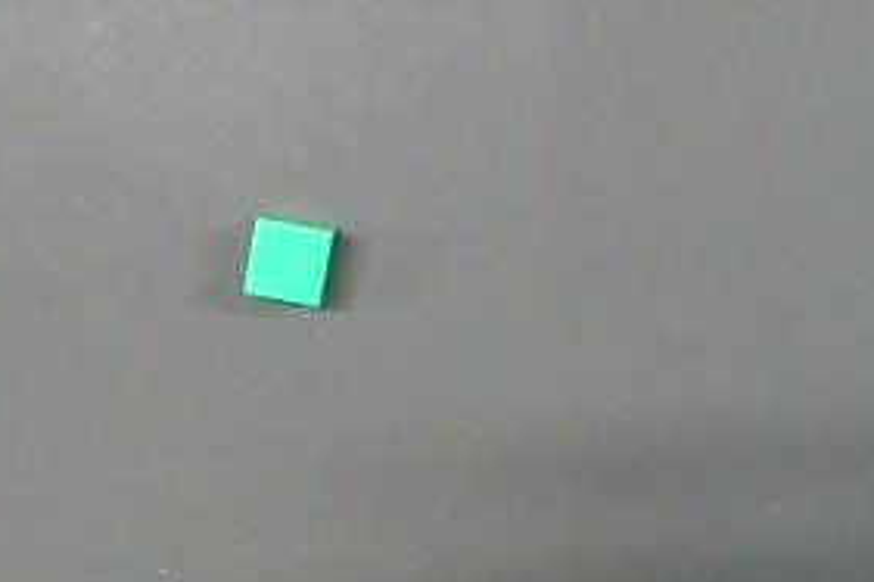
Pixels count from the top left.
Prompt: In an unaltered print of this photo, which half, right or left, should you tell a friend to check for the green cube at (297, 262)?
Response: left

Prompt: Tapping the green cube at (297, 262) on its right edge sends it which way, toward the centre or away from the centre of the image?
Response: away from the centre

